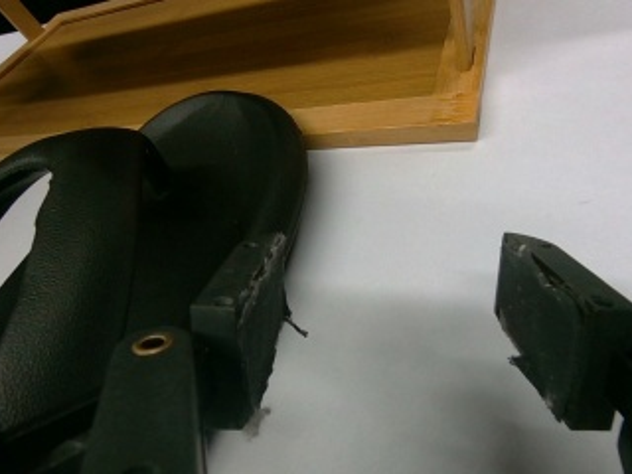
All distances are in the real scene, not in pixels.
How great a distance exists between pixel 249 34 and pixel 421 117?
17.4cm

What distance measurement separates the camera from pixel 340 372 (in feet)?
0.428

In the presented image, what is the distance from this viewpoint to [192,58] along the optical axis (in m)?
0.303

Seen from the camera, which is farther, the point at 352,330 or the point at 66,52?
the point at 66,52

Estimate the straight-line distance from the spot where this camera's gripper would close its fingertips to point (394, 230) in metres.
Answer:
0.046

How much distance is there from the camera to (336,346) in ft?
0.446

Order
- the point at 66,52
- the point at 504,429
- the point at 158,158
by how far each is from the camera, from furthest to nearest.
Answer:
the point at 66,52 → the point at 158,158 → the point at 504,429

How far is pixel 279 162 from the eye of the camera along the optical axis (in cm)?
16.7

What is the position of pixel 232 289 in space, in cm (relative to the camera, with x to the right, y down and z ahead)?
(-1.4, 0.9, 7.6)

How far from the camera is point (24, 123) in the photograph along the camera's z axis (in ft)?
1.103

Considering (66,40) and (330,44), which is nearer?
(330,44)

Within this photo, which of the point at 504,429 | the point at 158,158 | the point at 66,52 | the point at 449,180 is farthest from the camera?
the point at 66,52

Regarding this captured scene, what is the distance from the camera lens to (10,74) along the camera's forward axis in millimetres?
428

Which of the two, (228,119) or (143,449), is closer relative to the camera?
(143,449)

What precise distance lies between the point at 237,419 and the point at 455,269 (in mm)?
88

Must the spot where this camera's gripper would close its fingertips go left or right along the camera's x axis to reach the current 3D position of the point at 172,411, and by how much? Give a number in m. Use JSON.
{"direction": "left", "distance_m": 0.037}

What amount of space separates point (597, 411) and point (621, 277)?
0.066 m

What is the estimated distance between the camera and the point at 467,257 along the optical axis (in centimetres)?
13.7

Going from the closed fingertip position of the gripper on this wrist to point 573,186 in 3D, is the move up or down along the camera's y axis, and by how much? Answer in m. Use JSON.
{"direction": "up", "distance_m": 0.024}

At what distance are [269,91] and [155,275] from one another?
0.404 ft

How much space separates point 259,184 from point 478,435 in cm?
11.1

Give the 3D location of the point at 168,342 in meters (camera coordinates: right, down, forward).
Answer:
(-0.023, 0.016, 0.069)

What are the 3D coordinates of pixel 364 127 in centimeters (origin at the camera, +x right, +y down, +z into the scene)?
(2.1, -4.7, 18.3)

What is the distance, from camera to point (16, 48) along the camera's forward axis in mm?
501

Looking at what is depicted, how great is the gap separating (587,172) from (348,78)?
125mm

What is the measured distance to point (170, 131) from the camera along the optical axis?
21.5 cm

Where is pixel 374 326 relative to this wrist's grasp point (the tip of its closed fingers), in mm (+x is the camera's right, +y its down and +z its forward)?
(0, 22, 24)
